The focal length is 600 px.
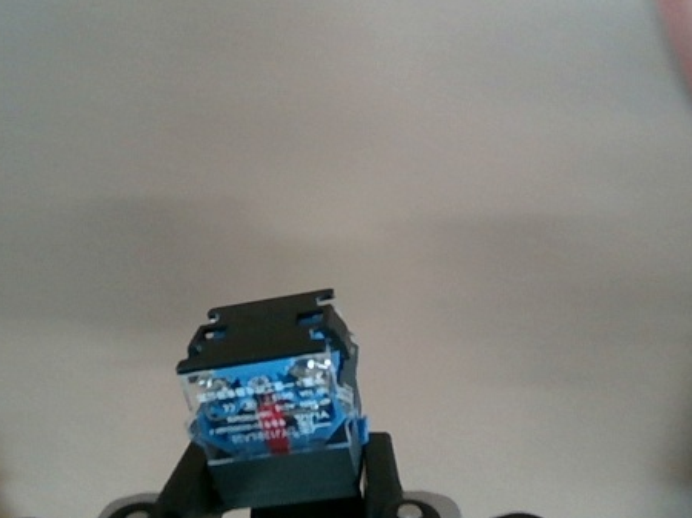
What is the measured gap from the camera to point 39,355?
10.58 inches

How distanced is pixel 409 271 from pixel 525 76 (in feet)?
0.29

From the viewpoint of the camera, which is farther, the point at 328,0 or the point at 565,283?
the point at 565,283

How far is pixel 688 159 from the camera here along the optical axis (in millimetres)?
229

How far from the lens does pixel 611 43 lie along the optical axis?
0.21 m

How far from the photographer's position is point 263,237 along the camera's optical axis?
0.796 ft

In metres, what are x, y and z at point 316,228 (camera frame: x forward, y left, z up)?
(0.241, 0.012, 0.013)

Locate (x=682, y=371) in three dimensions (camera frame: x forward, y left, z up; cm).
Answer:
(27.4, -15.2, -5.1)

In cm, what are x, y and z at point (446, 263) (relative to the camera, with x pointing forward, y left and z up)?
(24.9, -4.1, -0.2)

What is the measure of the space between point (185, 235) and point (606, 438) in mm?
219

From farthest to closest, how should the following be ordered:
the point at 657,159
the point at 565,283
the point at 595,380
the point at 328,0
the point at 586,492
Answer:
the point at 586,492, the point at 595,380, the point at 565,283, the point at 657,159, the point at 328,0

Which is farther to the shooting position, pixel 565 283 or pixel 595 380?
pixel 595 380

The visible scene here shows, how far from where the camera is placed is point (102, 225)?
0.786 feet

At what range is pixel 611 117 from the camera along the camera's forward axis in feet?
0.73

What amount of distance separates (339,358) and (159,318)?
15.1cm

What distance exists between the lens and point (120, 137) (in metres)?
0.22

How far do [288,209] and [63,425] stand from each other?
160mm

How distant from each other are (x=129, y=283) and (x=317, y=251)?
0.269 ft

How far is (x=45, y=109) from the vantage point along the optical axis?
0.715ft

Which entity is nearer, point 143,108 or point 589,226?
point 143,108

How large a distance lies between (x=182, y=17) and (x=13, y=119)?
0.08 m

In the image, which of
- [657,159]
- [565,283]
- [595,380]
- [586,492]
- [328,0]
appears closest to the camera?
[328,0]

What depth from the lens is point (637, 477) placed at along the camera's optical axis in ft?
0.99
